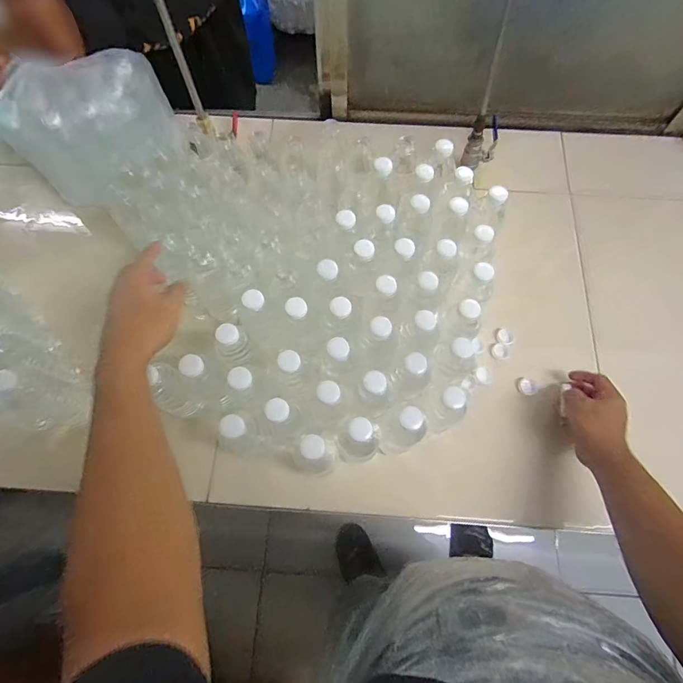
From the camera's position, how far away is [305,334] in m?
0.58

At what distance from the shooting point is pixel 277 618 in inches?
51.49

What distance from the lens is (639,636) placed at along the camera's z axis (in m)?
0.33

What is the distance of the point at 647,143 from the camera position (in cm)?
89.4

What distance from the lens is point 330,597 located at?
4.337 ft

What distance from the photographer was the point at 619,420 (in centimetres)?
54.7

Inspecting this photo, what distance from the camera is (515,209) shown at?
828 millimetres

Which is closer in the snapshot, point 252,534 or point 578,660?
point 578,660

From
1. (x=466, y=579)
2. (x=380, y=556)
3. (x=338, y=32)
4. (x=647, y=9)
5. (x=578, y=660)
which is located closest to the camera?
(x=578, y=660)

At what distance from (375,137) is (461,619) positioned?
64.4 centimetres

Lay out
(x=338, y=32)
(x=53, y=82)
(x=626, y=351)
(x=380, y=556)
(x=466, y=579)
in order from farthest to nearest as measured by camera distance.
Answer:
(x=380, y=556) → (x=626, y=351) → (x=338, y=32) → (x=53, y=82) → (x=466, y=579)

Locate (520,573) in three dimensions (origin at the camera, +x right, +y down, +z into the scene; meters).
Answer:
(0.169, 0.219, 0.386)

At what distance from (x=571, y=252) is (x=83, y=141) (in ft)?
2.94

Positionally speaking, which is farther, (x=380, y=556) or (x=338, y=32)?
(x=380, y=556)

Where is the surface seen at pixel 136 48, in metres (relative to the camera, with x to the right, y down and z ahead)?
(-0.351, -0.503, 0.700)

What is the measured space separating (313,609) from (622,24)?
1.72 meters

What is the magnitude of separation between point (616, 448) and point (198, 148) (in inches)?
29.13

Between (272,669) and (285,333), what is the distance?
1247mm

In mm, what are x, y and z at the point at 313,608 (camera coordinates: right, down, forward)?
(-89, 860, 1316)

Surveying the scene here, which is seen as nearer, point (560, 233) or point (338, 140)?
point (338, 140)

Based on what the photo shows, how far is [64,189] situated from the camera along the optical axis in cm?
75.7

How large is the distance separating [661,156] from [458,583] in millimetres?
999

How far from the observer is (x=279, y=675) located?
4.145 feet
